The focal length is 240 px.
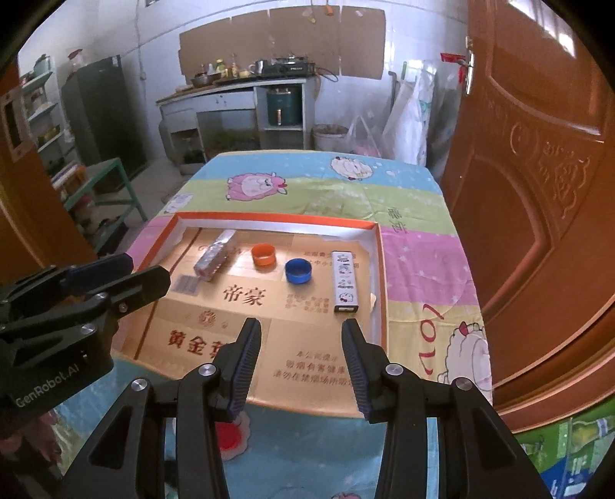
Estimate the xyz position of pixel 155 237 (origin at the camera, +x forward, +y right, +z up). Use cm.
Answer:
(33.7, -24.5, 4.2)

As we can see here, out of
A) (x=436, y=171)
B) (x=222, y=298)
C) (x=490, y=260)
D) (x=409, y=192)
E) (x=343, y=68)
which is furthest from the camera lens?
(x=343, y=68)

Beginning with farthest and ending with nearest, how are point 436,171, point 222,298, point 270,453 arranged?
point 436,171 → point 222,298 → point 270,453

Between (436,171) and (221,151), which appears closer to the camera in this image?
(436,171)

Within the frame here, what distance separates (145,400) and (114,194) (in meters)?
2.674

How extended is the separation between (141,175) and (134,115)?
0.764 m

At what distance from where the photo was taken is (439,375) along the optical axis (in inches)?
7.58

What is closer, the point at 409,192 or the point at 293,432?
the point at 293,432

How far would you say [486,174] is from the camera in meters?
0.523

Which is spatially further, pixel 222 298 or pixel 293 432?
pixel 222 298

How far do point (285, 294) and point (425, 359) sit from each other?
0.551ft

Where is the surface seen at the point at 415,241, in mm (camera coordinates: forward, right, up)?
(316, 162, 31)

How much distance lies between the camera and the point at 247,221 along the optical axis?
0.323m

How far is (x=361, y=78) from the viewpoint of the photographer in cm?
139.5

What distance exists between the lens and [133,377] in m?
0.192

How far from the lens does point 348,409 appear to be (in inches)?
7.08

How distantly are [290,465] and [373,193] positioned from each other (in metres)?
0.414

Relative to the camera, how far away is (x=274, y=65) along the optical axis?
43.03 inches

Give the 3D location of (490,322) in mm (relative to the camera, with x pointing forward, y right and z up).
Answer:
(481, 508, -162)

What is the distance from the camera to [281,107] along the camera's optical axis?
138.9 cm

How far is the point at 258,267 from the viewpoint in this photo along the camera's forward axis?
285mm

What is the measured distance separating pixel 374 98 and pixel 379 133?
50.3cm

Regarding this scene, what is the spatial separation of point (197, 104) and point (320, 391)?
1875 millimetres
